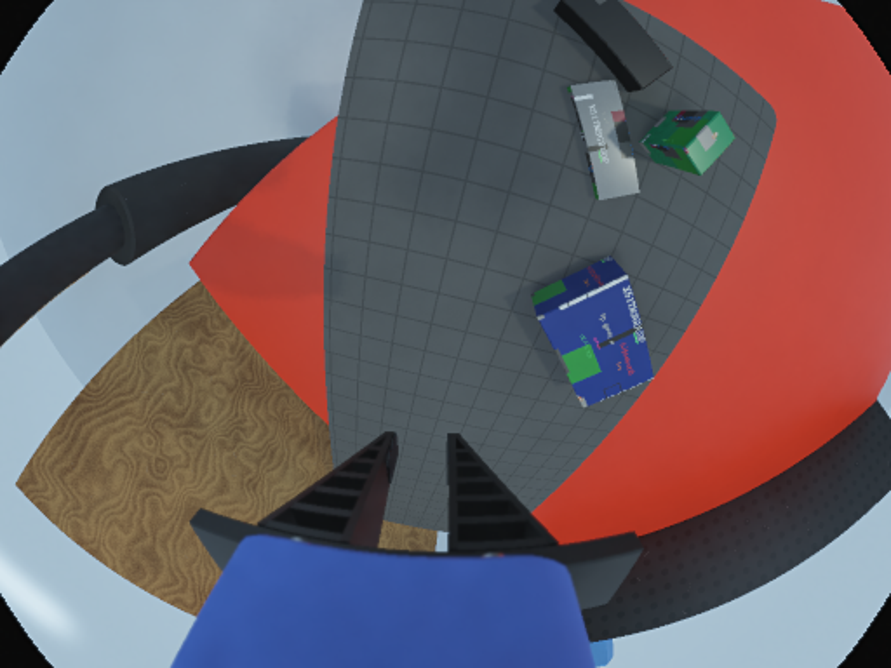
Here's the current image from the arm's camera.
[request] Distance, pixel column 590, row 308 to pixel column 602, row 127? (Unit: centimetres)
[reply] Approx. 11.0 cm
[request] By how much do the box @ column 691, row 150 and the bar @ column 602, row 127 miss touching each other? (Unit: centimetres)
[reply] Approx. 0.9 cm
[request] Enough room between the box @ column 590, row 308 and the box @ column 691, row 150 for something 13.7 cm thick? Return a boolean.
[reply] False
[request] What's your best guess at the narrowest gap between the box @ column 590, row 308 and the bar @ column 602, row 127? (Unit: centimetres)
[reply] Approx. 4.2 cm
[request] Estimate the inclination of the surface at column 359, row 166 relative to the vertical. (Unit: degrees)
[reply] Approx. 90°
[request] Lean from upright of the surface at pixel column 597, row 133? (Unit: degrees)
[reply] Approx. 90°
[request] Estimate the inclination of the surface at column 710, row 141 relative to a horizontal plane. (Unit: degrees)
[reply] Approx. 0°
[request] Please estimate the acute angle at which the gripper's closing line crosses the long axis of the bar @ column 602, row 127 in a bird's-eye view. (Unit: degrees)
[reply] Approx. 71°
